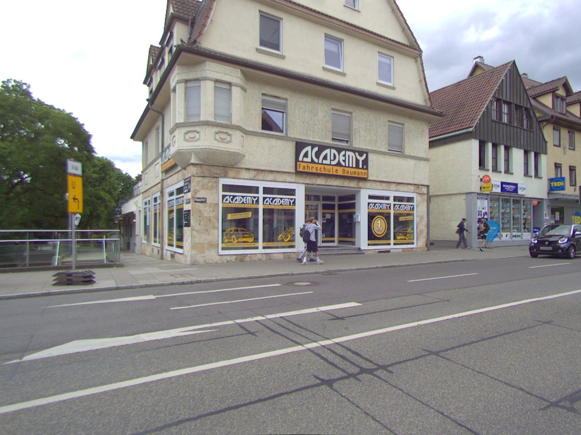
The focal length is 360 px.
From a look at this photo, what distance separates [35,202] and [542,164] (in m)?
40.9

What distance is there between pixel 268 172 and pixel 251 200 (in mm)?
1309

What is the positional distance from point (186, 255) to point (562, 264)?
13.0 metres

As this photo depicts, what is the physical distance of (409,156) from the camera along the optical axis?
725 inches

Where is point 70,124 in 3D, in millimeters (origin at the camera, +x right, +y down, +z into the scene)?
(-19743, -8057, 32719)

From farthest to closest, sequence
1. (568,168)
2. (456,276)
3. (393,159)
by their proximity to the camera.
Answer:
(568,168)
(393,159)
(456,276)

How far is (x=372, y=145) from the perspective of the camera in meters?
17.1

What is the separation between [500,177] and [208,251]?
19.2m

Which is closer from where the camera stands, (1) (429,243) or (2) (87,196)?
(1) (429,243)

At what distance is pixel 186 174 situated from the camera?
13032 millimetres

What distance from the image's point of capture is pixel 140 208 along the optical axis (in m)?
23.6

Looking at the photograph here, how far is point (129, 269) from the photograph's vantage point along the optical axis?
11143 millimetres

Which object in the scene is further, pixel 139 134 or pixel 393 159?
pixel 139 134

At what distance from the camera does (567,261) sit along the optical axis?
12.3 meters

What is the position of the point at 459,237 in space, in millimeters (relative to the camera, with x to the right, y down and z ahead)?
(9855, 1110, 20539)

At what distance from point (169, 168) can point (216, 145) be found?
3.96 meters

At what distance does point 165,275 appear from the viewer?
984cm

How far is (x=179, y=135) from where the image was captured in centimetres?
1283

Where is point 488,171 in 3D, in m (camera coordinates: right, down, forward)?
(12.30, -2.76, 21.88)

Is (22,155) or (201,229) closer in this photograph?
(201,229)

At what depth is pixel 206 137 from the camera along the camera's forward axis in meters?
12.6

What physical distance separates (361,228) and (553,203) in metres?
19.8

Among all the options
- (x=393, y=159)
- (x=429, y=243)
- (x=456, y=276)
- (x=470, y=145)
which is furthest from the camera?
(x=429, y=243)
